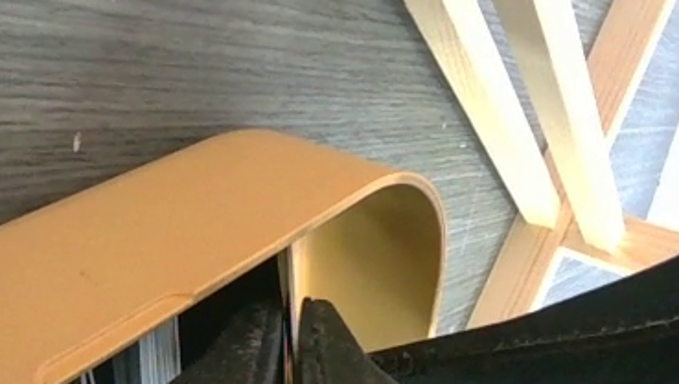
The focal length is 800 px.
- Check whether the distance from the camera to pixel column 21, row 351 is below 0.2 meters.
[a] Yes
[b] No
- a
- Let me check the distance from pixel column 201, row 146 to pixel column 490, row 296.
[a] 0.05 meters
[b] 0.22 meters
[c] 0.02 meters
[d] 0.10 meters
- b
- What's the z-distance of pixel column 554, row 344 from the camera?
[a] 0.14 meters
[b] 0.21 meters
[c] 0.10 meters
[d] 0.29 meters
- a
- Could you check which is nearer to the camera, pixel column 387, row 186 or pixel column 567, row 217?
[a] pixel column 567, row 217
[b] pixel column 387, row 186
- b
- Roughly how far is pixel column 567, row 217 from pixel column 387, row 186 in the actual scene?
[a] 0.10 meters
[b] 0.20 meters
- b
- Camera distance of pixel column 490, row 296?
[a] 0.35 meters
[b] 0.18 meters
- a
- What's the depth to pixel column 201, row 146?
[a] 0.23 meters
[b] 0.15 meters
[c] 0.07 meters
[d] 0.10 meters
- b
